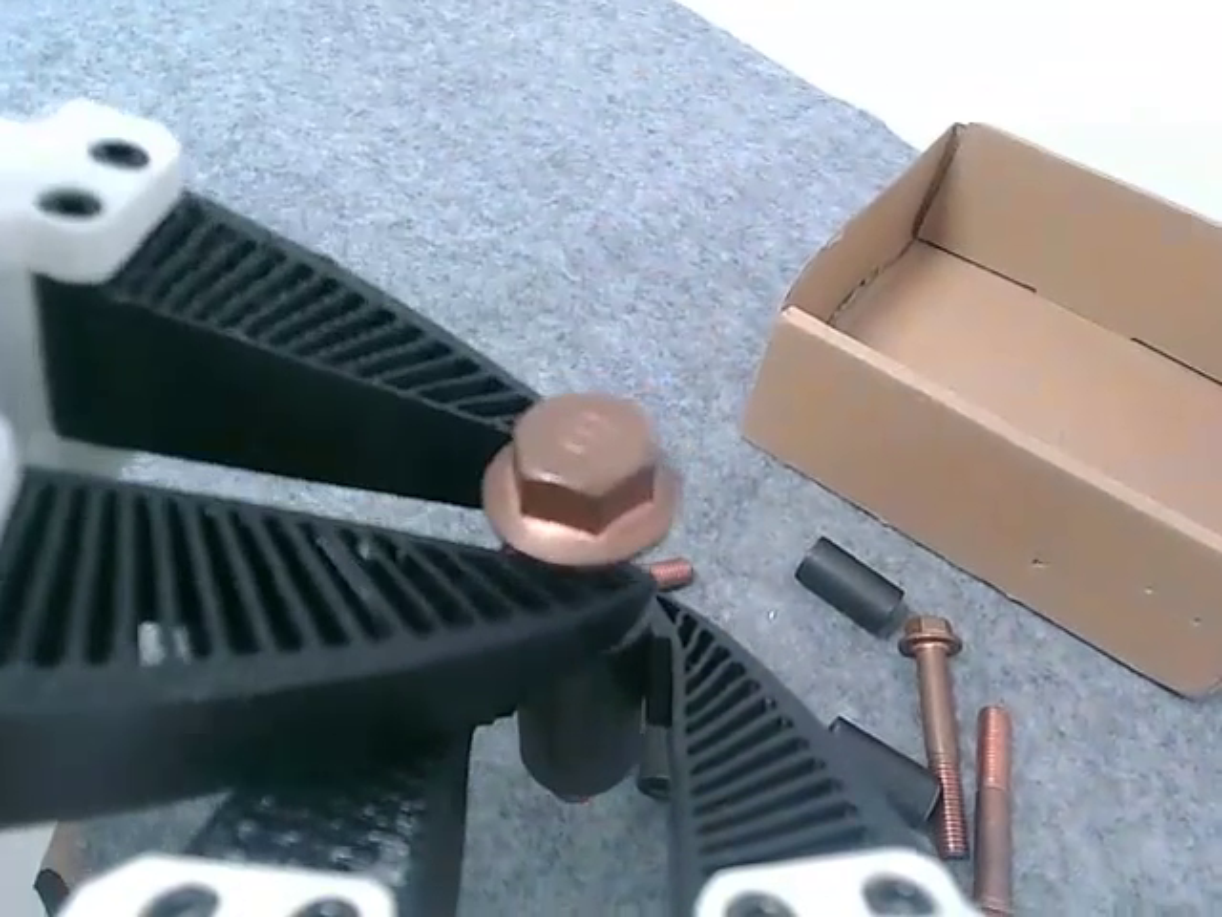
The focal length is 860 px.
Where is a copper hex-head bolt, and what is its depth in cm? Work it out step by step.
Pixel: (583, 488)
Endpoints: (581, 394), (581, 566)
Span in the image = 566 - 394 = 172 px
Actual span ≈ 1.8 cm
Depth = focal length · actual span / span in the image = 860 · 1.8 / 172 = 9.0 cm
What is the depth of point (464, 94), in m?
0.481
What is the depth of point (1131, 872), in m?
0.262
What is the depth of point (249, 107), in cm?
44.5
